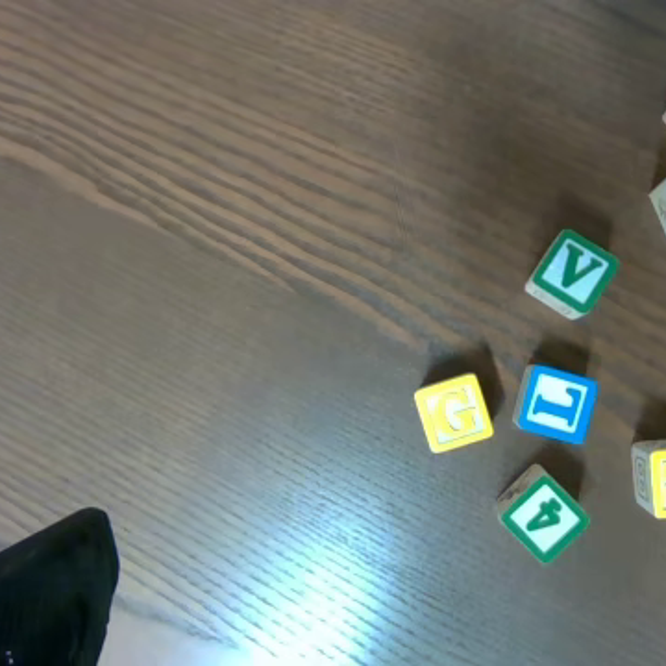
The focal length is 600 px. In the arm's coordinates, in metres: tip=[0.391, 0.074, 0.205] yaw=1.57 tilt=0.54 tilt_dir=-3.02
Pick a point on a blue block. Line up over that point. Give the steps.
Blue block: at (555, 400)
Spot straight below the gripper: (423, 437)
Error right in the image ≈ 0.060 m
Error up in the image ≈ 0.017 m
Image right, in the arm's axes = (cos(yaw), sin(yaw)) = (cos(1.57), sin(1.57)) = (0.001, 1.000)
Image up, in the arm's axes = (-sin(yaw), cos(yaw)) = (-1.000, 0.001)
Move = error right × image right + error up × image up = 0.060 × (0.001, 1.000) + 0.017 × (-1.000, 0.001) = (-0.017, 0.060) m
New position = tip + move = (0.391, 0.074) + (-0.017, 0.060) = (0.374, 0.134) m
Length of the move = √((-0.017)² + 0.060²) = 0.062 m
Lined up before moving (within 0.02 m)? 0.062 ≥ 0.02, so no
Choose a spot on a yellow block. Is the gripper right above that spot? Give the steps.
Yellow block: at (450, 400)
Spot straight below the gripper: (423, 437)
Error right in the image ≈ 0.012 m
Error up in the image ≈ 0.017 m
Image right, in the arm's axes = (cos(yaw), sin(yaw)) = (cos(1.57), sin(1.57)) = (0.001, 1.000)
Image up, in the arm's axes = (-sin(yaw), cos(yaw)) = (-1.000, 0.001)
Move = error right × image right + error up × image up = 0.012 × (0.001, 1.000) + 0.017 × (-1.000, 0.001) = (-0.017, 0.012) m
New position = tip + move = (0.391, 0.074) + (-0.017, 0.012) = (0.374, 0.086) m
Length of the move = √((-0.017)² + 0.012²) = 0.021 m
Lined up (within 0.02 m)? 0.021 ≥ 0.02, so no
